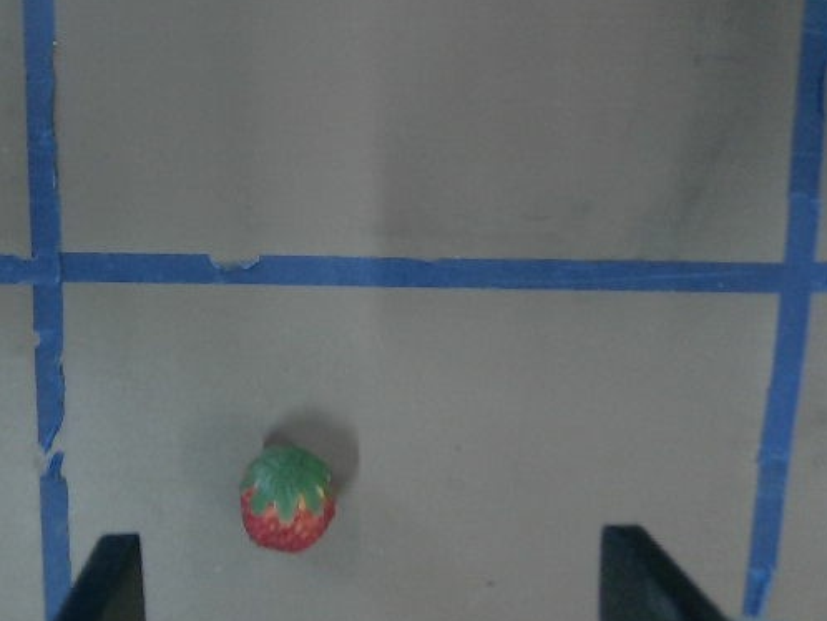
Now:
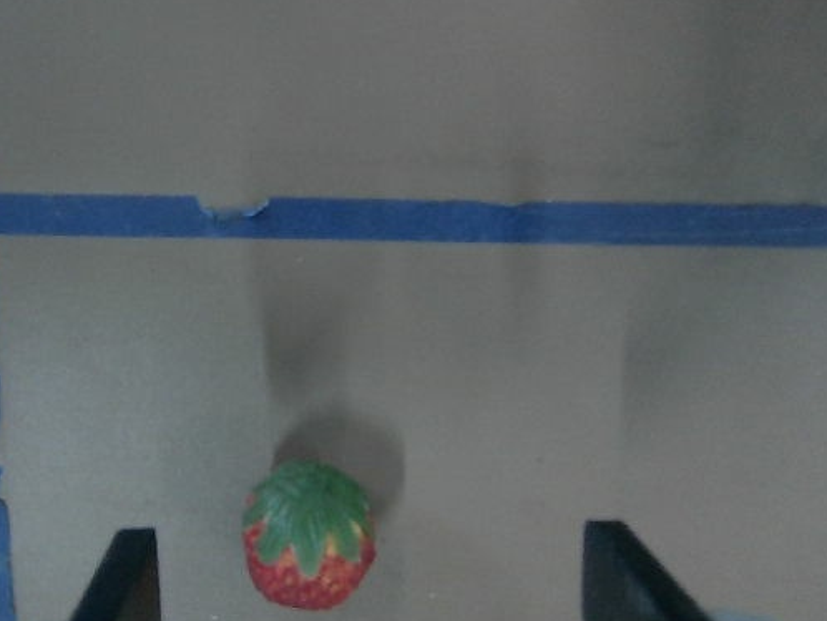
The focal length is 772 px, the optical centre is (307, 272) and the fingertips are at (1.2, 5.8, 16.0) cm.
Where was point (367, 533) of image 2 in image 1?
[328, 495]
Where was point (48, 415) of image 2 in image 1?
[100, 413]
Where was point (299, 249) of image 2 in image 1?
[281, 292]
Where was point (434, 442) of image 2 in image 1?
[380, 433]
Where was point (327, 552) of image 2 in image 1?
[299, 507]
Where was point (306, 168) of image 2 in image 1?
[286, 235]
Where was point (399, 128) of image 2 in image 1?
[351, 207]
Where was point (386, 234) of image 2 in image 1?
[342, 282]
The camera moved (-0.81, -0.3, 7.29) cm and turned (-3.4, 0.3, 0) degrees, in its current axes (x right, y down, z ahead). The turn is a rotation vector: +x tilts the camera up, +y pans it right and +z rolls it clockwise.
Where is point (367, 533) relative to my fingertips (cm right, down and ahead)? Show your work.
Same point in image 1: (328, 495)
Lens distortion: small
Without the rotation = (328, 495) rotated by (3.4, -0.3, 0) degrees = (324, 446)
Disparity in y = 446 - 533 = -87 px
Pixels from centre = 446 - 272 = 174 px
Depth = (focal length · move down - pixels from centre · move ahead) / disparity = (772 · (-0.3) - 174 · 7.29) / (-87) = (-231.6 - 1268.46) / (-87) = -1500.06 / (-87) = 17.2 cm
Right of the camera = (x - centre x) · depth / focal length = (367 - 307) · 17.2 / 772 = 1.3 cm
Down from the camera = (y - centre y) · depth / focal length = (533 - 272) · 17.2 / 772 = 5.8 cm
Offset = (right, down, depth) - fingertips = (1.3, 5.8, 17.2) - (1.2, 5.8, 16.0) = (0.1, 0.0, 1.2) cm
Is that point where the fingertips would close? maybe
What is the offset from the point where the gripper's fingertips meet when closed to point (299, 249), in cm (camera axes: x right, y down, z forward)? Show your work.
Same point in image 1: (281, 292)
Lens distortion: small
Without the rotation = (281, 292) rotated by (3.4, -0.3, 0) degrees = (277, 246)
Disparity in x = 277 - 299 = -22 px
Pixels from centre = 277 - 307 = -30 px
Depth = (focal length · move right - pixels from centre · move ahead) / disparity = (772 · (-0.81) - (-30) · 7.29) / (-22) = (-625.32 - (-218.7)) / (-22) = -406.62 / (-22) = 18.5 cm
Right of the camera = (x - centre x) · depth / focal length = (299 - 307) · 18.5 / 772 = -0.2 cm
Down from the camera = (y - centre y) · depth / focal length = (249 - 272) · 18.5 / 772 = -0.6 cm
Offset = (right, down, depth) - fingertips = (-0.2, -0.6, 18.5) - (1.2, 5.8, 16.0) = (-1.4, -6.4, 2.5) cm
Is that point where the fingertips would close? no
